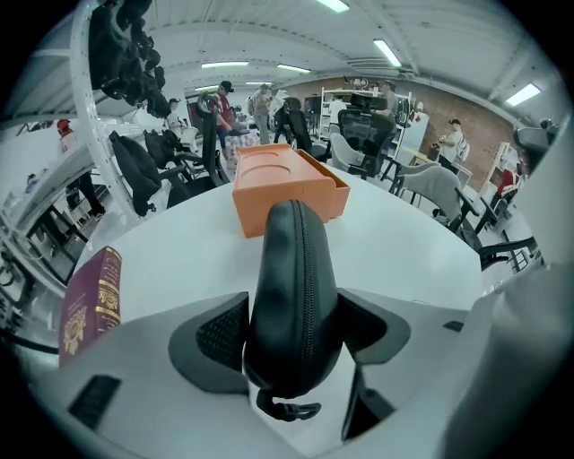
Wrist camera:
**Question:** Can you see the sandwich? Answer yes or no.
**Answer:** no

**Question:** Is the separation between point column 357, row 300 and the camera under 3 cm? Answer yes or no.
**Answer:** no

